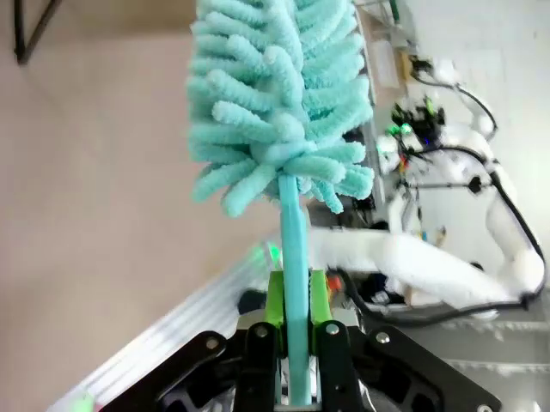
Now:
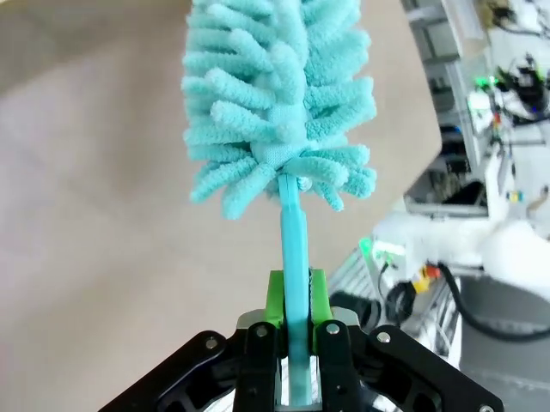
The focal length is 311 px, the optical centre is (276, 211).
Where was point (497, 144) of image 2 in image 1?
[402, 187]
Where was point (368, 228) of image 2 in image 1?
[275, 224]
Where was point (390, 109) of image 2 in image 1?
hidden
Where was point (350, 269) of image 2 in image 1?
[259, 270]
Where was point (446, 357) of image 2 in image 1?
hidden
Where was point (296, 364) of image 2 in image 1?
moved
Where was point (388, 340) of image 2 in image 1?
on the gripper
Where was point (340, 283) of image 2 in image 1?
[250, 281]
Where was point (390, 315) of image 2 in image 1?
hidden
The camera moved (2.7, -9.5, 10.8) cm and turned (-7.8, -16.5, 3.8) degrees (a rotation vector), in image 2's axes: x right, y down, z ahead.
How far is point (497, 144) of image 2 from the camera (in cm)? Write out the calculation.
Same point in image 1: (402, 187)
Lens distortion: too large to triangulate
Depth by eye ~ 167.7 cm
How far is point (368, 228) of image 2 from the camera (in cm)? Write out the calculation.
Same point in image 1: (275, 224)
Lens distortion: small
With the camera's turn undone = (275, 224) rotated by (7.8, 16.5, -3.8) degrees = (367, 178)
Shift in y = 178 - 228 = -50 px
Pixels from centre = 178 - 211 = -33 px
Depth = (focal length * move down - pixels from centre * move ahead) / shift = (311 * (-9.5) - (-33) * 10.8) / (-50) = (-2954.5 - (-356.4)) / (-50) = -2598.1 / (-50) = 52.0 cm
